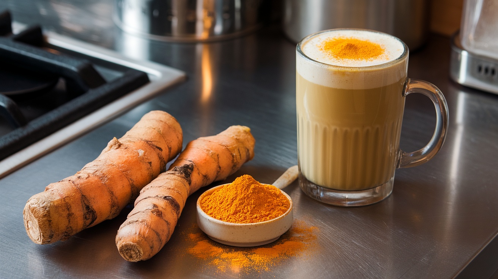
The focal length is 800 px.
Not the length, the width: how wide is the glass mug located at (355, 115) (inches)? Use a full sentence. The width across the glass mug located at (355, 115) works out to 4.4 in.
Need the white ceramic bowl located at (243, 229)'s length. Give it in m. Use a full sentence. At its longest, the white ceramic bowl located at (243, 229) measures roughly 0.063 m.
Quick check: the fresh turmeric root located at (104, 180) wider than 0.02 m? Yes.
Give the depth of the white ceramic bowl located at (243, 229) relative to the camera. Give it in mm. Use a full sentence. From the lens, the white ceramic bowl located at (243, 229) is about 555 mm away.
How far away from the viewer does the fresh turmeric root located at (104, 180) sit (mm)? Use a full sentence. The range from the camera to the fresh turmeric root located at (104, 180) is 573 mm.
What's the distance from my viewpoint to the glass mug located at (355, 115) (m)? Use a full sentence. Looking through the camera, the glass mug located at (355, 115) is about 0.581 m away.
